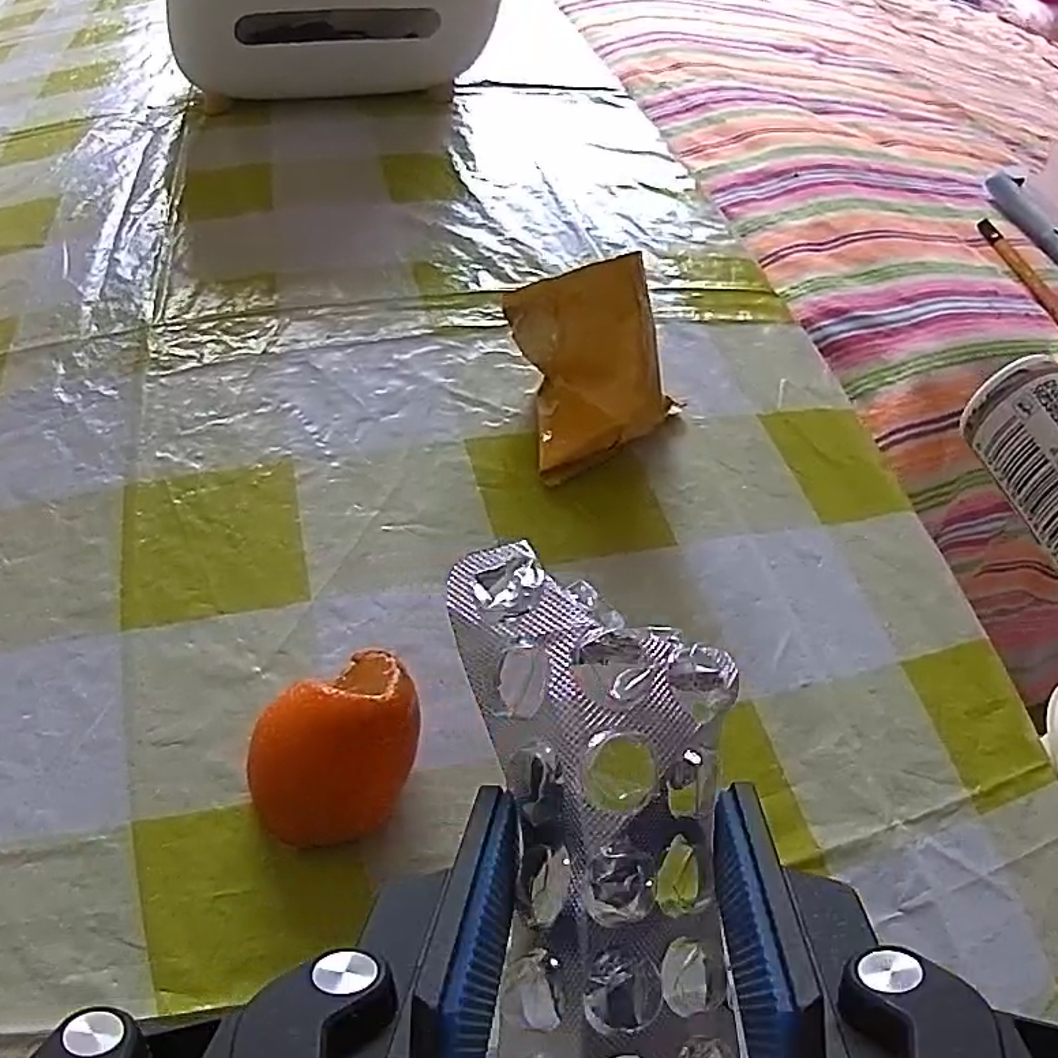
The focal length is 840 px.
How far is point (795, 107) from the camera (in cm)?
54.0
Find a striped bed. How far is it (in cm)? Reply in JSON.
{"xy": [878, 175], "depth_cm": 48.6}
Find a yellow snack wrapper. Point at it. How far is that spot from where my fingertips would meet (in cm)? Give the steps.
Where the fingertips would meet: pixel (608, 833), depth ≈ 13.1 cm
Yellow snack wrapper: pixel (593, 383), depth ≈ 26.6 cm
Forward = object depth - fingertip depth = 26.6 - 13.1 = 13.5 cm
Right of the fingertips ≈ -0.5 cm
Down from the fingertips ≈ -11.0 cm
Distance = sqrt(forward^2 + right^2 + down^2) = sqrt(13.5^2 + (-0.5)^2 + (-11.0)^2) = 17.4 cm
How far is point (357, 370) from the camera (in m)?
0.282
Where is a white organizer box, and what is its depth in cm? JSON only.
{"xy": [342, 2], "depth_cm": 34.2}
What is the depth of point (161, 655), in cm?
20.4
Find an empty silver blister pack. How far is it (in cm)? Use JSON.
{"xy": [606, 807], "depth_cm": 11.0}
